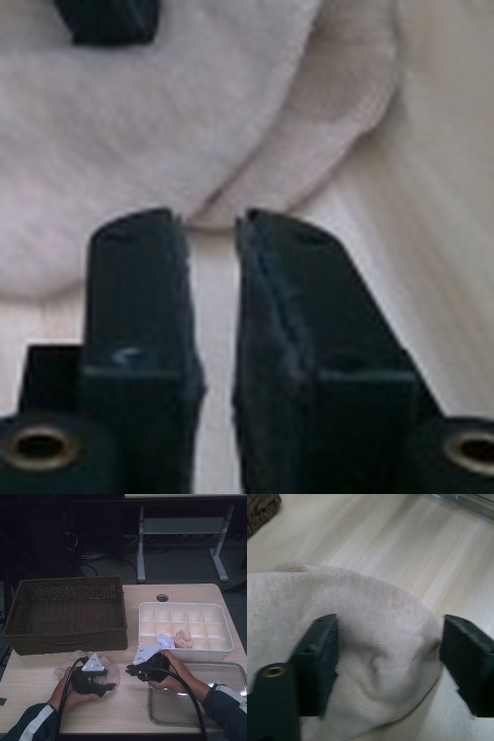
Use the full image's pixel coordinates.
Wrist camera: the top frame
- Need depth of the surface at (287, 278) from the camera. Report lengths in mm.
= 84
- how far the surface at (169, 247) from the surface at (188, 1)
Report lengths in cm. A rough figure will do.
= 10
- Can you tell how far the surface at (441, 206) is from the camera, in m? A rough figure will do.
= 0.19
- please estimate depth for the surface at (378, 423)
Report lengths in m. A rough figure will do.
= 0.07
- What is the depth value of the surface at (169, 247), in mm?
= 90
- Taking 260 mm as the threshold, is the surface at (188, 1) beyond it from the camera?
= No.
